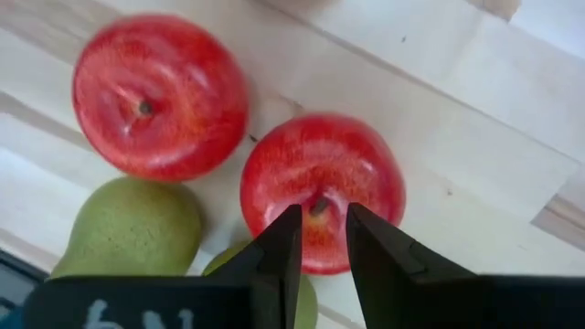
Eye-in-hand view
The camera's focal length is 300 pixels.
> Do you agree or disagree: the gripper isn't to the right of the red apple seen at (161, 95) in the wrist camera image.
disagree
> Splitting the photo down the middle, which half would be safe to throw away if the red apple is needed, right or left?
right
